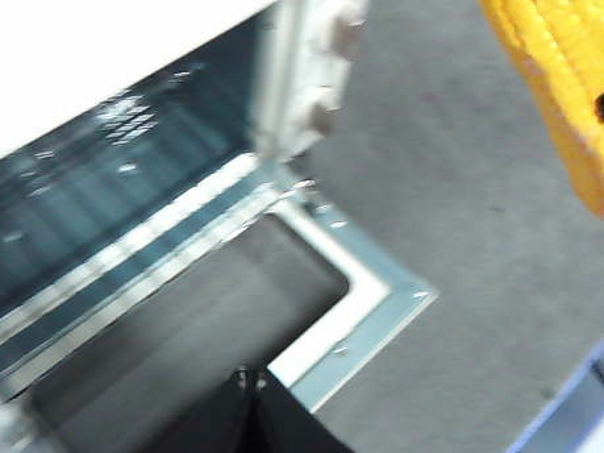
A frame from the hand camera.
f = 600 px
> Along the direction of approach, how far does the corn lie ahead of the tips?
111 mm or so.
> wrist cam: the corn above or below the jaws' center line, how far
It's 79 mm up.
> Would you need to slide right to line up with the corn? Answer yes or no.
Yes
